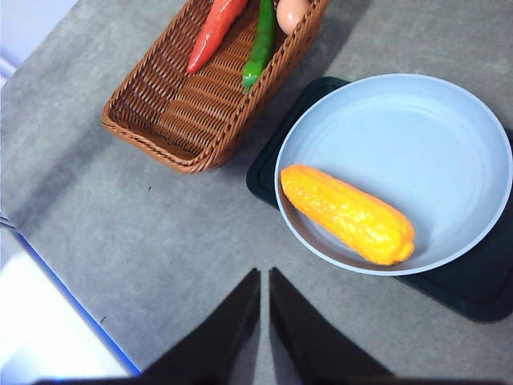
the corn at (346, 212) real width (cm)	4.5
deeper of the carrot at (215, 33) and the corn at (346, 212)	carrot
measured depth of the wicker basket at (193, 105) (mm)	467
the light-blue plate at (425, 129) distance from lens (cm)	34.5
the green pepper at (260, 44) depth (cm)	42.8
